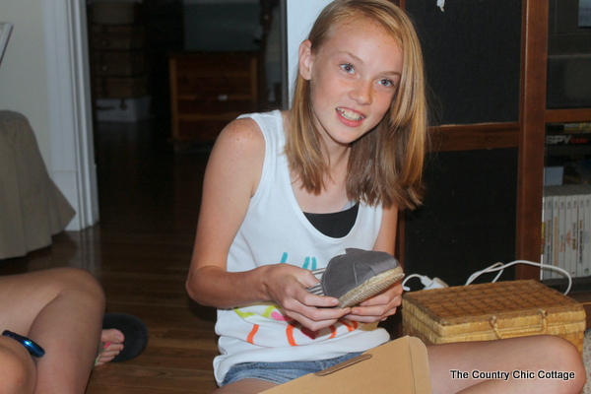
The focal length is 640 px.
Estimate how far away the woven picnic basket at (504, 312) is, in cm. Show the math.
Edge pixels: (401, 307), (585, 318)
Real size ≈ 37.8 cm
Size in the image = √((585 − 401)² + (318 − 307)²) = 184 px
Depth = focal length × real size ÷ size in the image = 640 × 37.8 ÷ 184 = 131.5 cm
